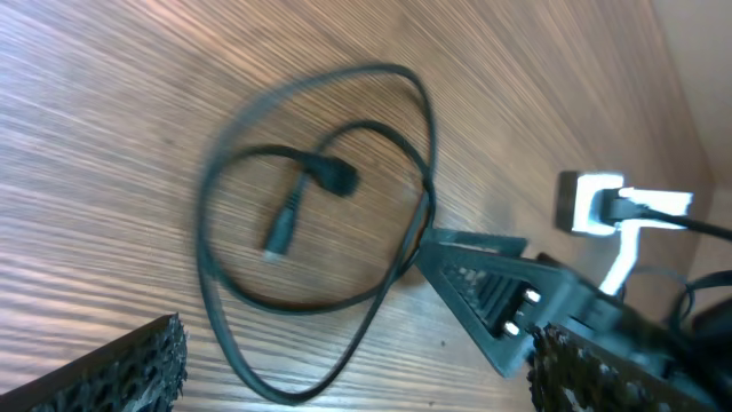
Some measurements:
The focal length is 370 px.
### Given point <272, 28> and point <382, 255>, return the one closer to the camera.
point <272, 28>

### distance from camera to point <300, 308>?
244 mm

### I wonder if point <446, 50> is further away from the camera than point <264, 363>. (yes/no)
yes

